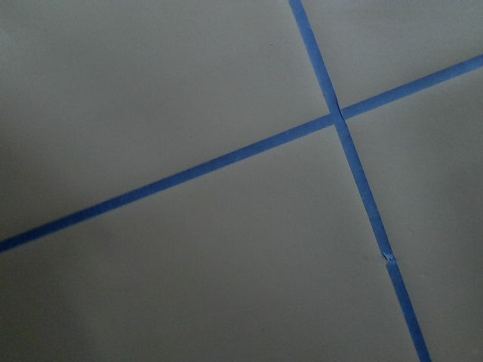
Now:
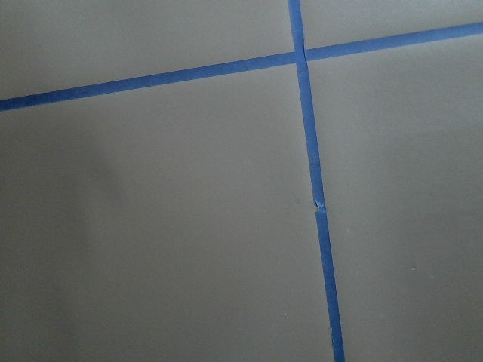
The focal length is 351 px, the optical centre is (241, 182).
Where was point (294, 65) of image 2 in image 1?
[333, 126]
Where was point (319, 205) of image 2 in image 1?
[388, 257]
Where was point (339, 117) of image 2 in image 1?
[388, 167]
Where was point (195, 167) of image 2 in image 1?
[255, 246]
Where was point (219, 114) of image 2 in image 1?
[268, 190]
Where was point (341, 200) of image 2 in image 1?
[409, 247]
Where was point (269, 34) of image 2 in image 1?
[301, 102]
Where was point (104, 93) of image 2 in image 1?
[151, 194]
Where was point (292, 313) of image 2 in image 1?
out of view
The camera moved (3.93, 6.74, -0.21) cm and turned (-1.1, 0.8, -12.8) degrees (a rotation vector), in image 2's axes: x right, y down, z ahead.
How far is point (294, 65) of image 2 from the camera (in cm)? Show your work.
Match in image 1: (333, 126)
Lens distortion: small
With the camera's turn undone = (333, 126) rotated by (1.1, -0.8, 12.8) degrees = (339, 141)
Parallax in y = 141 - 65 = 76 px
Pixels from centre = 141 - 182 = -41 px
Depth = (focal length · move down - pixels from centre · move ahead) / parallax = (351 · 6.74 - (-41) · (-0.21)) / 76 = (2365.74 - 8.61) / 76 = 2357.13 / 76 = 31.0 cm
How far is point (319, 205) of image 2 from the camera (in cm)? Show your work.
Match in image 1: (388, 257)
Lens distortion: small
With the camera's turn undone = (388, 257) rotated by (1.1, -0.8, 12.8) degrees = (362, 279)
Parallax in y = 279 - 205 = 74 px
Pixels from centre = 279 - 182 = 97 px
Depth = (focal length · move down - pixels from centre · move ahead) / parallax = (351 · 6.74 - 97 · (-0.21)) / 74 = (2365.74 - (-20.37)) / 74 = 2386.11 / 74 = 32.2 cm
